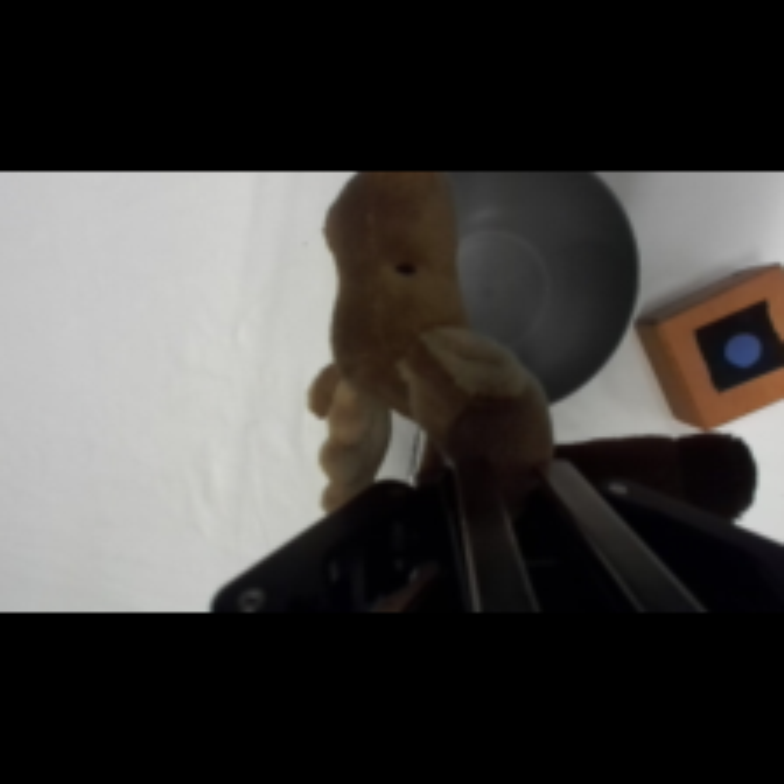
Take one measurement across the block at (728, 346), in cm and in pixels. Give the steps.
Physical span ≈ 8.8 cm
Endpoints: (706, 291), (754, 407)
Span in pixels = √((754 - 706)² + (407 - 291)²) = 126 px
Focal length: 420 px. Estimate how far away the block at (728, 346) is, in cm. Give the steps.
Depth = focal length · physical span / span in pixels = 420 · 8.8 / 126 = 29.3 cm
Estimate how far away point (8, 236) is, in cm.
36.7
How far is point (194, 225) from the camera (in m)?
0.351
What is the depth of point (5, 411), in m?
0.392
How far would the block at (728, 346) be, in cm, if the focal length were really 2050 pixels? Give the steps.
Depth = focal length · physical span / span in pixels = 2050 · 8.8 / 126 = 143.2 cm
